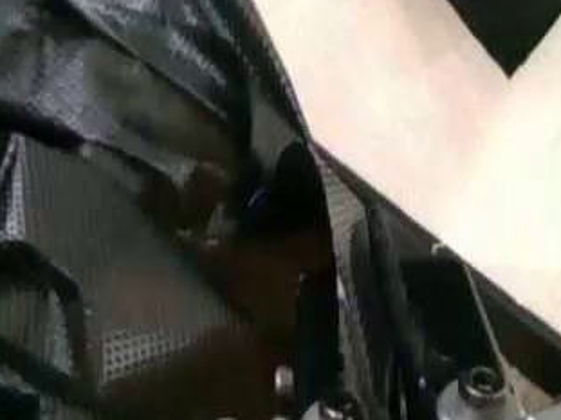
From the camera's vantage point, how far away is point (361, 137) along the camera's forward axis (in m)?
0.44

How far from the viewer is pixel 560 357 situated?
45.8cm

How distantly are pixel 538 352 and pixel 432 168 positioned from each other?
0.506 feet

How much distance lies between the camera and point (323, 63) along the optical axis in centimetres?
42.0

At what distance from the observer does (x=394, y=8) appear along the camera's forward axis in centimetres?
37.4

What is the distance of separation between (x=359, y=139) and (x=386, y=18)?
0.08 meters

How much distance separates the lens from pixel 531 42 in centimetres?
31.0

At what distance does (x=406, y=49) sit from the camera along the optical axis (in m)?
0.39

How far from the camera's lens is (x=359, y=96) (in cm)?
42.0

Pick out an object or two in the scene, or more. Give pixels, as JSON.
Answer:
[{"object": "black film", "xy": [9, 168]}]

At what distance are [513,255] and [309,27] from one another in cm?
19.6

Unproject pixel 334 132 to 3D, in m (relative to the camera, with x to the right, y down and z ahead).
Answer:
(0.042, -0.044, 0.447)

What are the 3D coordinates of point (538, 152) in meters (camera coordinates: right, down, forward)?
(0.170, -0.029, 0.378)

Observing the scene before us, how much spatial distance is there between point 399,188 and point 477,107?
0.277 ft

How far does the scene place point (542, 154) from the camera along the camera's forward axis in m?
0.38
